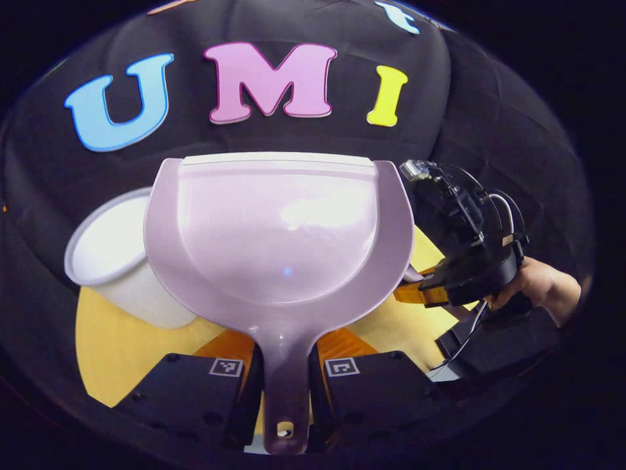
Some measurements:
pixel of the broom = Not found
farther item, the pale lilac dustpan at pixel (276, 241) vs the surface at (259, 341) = pale lilac dustpan at pixel (276, 241)
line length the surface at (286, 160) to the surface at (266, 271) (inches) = 4.0
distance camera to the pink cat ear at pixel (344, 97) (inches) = Not in this picture
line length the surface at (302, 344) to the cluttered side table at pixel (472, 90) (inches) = Not in frame
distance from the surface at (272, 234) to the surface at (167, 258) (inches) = 3.2
